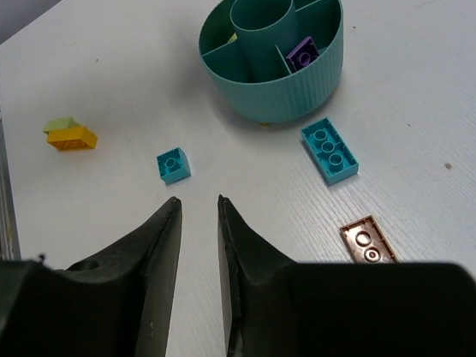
Q1. In the photo, does the teal bowl at (256, 13) lie right or left of the small teal lego at (331, 156)?
1. right
2. left
A1. 2.

Q2. Relative to the photo, should the purple lego at (305, 53) be pushed down or up so it arrives at the small teal lego at (331, 156)?
1. down
2. up
A2. 1.

Q3. As pictured, is the purple lego at (305, 53) to the right or the left of the gripper fingers?
1. right
2. left
A3. 1.

